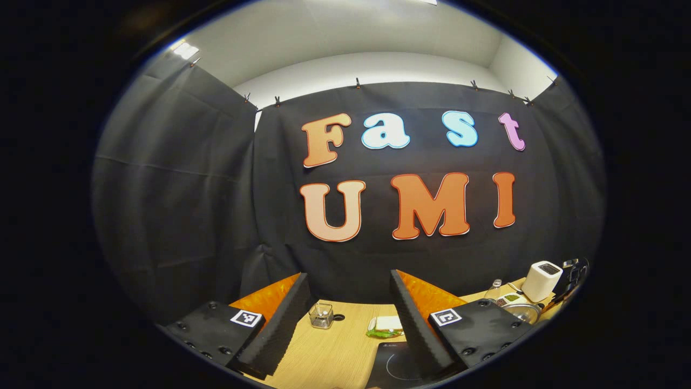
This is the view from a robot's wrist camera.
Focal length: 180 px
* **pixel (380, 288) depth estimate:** 67 centimeters
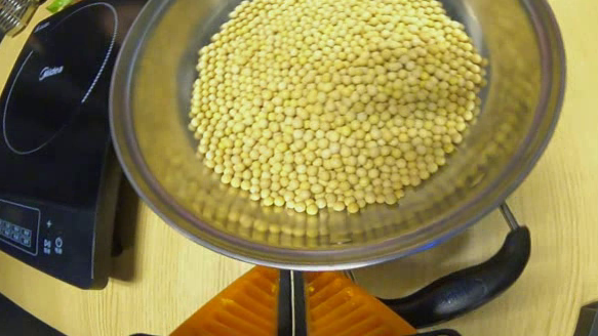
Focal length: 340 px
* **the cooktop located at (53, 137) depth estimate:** 21 centimeters
